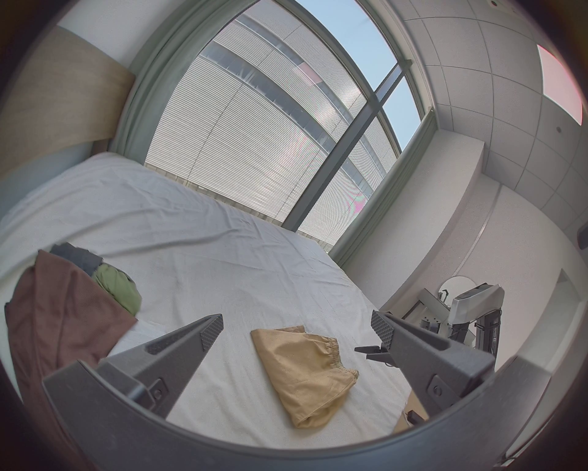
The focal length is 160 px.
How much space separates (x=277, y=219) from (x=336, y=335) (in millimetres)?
1199

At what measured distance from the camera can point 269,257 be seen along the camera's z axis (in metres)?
0.802

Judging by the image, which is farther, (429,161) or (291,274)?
(429,161)

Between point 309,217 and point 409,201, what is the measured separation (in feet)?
4.793

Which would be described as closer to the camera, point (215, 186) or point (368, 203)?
point (215, 186)

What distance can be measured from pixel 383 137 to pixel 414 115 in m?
0.871

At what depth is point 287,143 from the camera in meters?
1.202

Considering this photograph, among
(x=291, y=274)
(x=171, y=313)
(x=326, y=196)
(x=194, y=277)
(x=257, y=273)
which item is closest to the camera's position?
(x=171, y=313)

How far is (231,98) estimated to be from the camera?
83.0cm

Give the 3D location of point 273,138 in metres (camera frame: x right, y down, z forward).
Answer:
(-0.162, -0.764, 1.124)

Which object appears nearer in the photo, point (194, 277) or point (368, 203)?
point (194, 277)

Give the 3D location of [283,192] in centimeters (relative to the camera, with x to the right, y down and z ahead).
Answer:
(-9.2, -39.9, 144.5)

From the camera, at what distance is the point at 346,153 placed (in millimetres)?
1377

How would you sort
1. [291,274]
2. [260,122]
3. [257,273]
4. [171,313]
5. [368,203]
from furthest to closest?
[368,203] > [260,122] > [291,274] > [257,273] > [171,313]

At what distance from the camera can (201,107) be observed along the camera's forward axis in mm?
765

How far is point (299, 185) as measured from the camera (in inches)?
58.39

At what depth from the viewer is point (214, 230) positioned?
27.32 inches

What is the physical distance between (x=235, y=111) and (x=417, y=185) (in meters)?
2.321

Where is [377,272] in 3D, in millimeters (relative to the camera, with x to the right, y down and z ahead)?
(1095, 479, 1891)

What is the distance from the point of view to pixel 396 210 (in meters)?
1.939

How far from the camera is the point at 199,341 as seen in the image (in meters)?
0.063

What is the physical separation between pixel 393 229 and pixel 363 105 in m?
1.545

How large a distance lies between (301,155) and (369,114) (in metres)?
0.858
